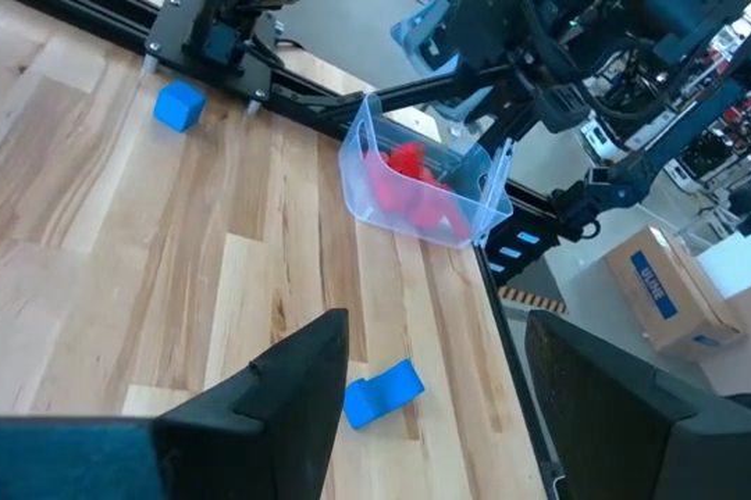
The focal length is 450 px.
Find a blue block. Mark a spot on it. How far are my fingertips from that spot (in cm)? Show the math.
Where the fingertips would meet: at (446, 333), depth ≈ 11.0 cm
Blue block: at (378, 395), depth ≈ 35.0 cm
Ahead = object depth - fingertip depth = 35.0 - 11.0 = 24.0 cm
Right of the fingertips ≈ -3.0 cm
Down from the fingertips ≈ 9.1 cm
Total distance = √(ahead² + right² + down²) = √(24.0² + (-3.0)² + 9.1²) = 25.8 cm
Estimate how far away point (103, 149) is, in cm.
36.4
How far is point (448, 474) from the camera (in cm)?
36.9
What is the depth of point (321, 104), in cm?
53.9
